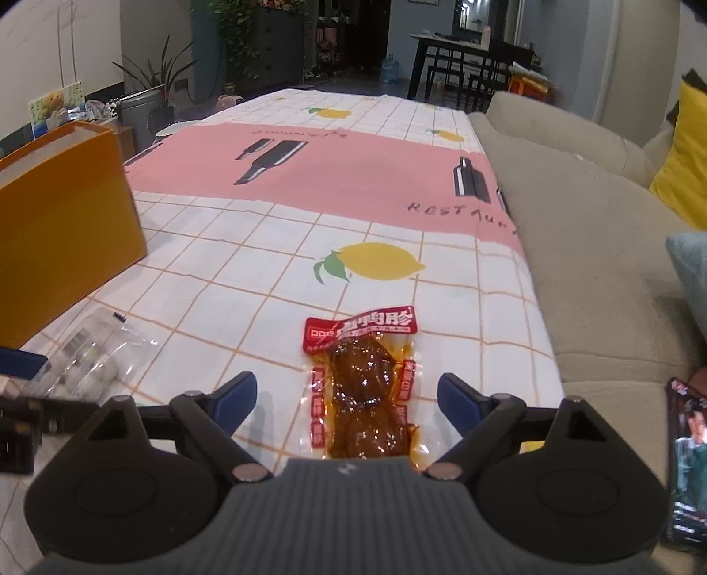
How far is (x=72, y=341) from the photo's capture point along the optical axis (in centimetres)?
17.7

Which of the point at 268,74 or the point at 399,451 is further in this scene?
the point at 268,74

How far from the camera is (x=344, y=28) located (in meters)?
4.082

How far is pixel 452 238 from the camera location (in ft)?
0.930

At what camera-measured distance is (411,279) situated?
243mm

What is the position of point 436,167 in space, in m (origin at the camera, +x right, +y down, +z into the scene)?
(0.120, -0.180, 0.417)

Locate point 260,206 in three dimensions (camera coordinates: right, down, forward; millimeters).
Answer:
(-85, -91, 309)

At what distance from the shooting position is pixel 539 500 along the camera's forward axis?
44 mm

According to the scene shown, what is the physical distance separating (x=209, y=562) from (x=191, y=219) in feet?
1.032

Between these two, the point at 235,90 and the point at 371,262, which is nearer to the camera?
the point at 371,262

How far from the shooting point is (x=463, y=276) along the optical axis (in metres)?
0.248

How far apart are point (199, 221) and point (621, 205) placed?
2.131 feet

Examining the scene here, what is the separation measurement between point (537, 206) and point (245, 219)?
1.146ft

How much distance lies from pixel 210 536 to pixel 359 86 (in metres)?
4.207

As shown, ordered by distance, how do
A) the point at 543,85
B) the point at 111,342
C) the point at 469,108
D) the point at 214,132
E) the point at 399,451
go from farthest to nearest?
the point at 469,108 > the point at 543,85 > the point at 214,132 > the point at 111,342 > the point at 399,451

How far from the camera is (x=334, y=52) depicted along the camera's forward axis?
4176 millimetres

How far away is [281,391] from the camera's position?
0.172m

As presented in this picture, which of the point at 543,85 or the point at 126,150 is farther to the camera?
the point at 543,85

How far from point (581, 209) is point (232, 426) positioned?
0.496 meters

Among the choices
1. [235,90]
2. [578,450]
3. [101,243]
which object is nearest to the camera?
[578,450]

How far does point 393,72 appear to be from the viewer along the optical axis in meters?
3.829

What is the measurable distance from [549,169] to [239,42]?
2.938m

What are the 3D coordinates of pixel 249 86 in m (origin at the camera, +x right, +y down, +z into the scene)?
(-0.904, -1.968, 2.511)
